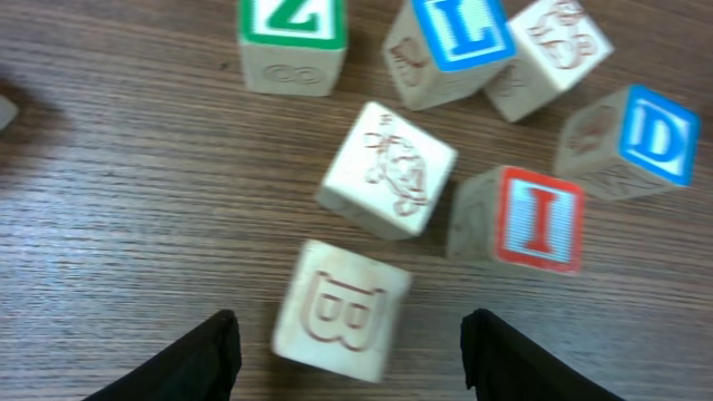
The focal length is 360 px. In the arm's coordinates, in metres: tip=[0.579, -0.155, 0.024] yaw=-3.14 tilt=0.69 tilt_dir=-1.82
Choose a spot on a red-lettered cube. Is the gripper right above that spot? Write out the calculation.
Red-lettered cube: at (518, 207)
Spot straight below the gripper: (353, 329)
Offset right in the picture ~ 0.050 m
Offset up in the picture ~ 0.035 m
Picture right, in the arm's axes = (cos(yaw), sin(yaw)) = (cos(-3.14), sin(-3.14)) = (-1.000, -0.002)
Picture up, in the arm's axes = (-sin(yaw), cos(yaw)) = (0.002, -1.000)
Move = offset right * picture right + offset up * picture up = 0.050 * (-1.000, -0.002) + 0.035 * (0.002, -1.000) = (-0.050, -0.035) m
Target = tip + move = (0.579, -0.155) + (-0.050, -0.035) = (0.529, -0.190) m
Length of the move = sqrt((-0.050)**2 + (-0.035)**2) = 0.061 m
Lined up (within 0.02 m)? 0.061 >= 0.02, so no
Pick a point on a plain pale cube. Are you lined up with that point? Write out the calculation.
Plain pale cube: at (348, 291)
Spot straight below the gripper: (353, 329)
Offset right in the picture ~ -0.001 m
Offset up in the picture ~ 0.010 m
Picture right, in the arm's axes = (cos(yaw), sin(yaw)) = (cos(-3.14), sin(-3.14)) = (-1.000, -0.002)
Picture up, in the arm's axes = (-sin(yaw), cos(yaw)) = (0.002, -1.000)
Move = offset right * picture right + offset up * picture up = -0.001 * (-1.000, -0.002) + 0.010 * (0.002, -1.000) = (0.001, -0.010) m
Target = tip + move = (0.579, -0.155) + (0.001, -0.010) = (0.580, -0.165) m
Length of the move = sqrt(0.001**2 + (-0.010)**2) = 0.010 m
Lined up (within 0.02 m)? 0.010 < 0.02, so yes
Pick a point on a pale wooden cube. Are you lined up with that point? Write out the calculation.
Pale wooden cube: at (384, 179)
Spot straight below the gripper: (353, 329)
Offset right in the picture ~ 0.009 m
Offset up in the picture ~ 0.041 m
Picture right, in the arm's axes = (cos(yaw), sin(yaw)) = (cos(-3.14), sin(-3.14)) = (-1.000, -0.002)
Picture up, in the arm's axes = (-sin(yaw), cos(yaw)) = (0.002, -1.000)
Move = offset right * picture right + offset up * picture up = 0.009 * (-1.000, -0.002) + 0.041 * (0.002, -1.000) = (-0.009, -0.041) m
Target = tip + move = (0.579, -0.155) + (-0.009, -0.041) = (0.570, -0.196) m
Length of the move = sqrt((-0.009)**2 + (-0.041)**2) = 0.042 m
Lined up (within 0.02 m)? 0.042 >= 0.02, so no
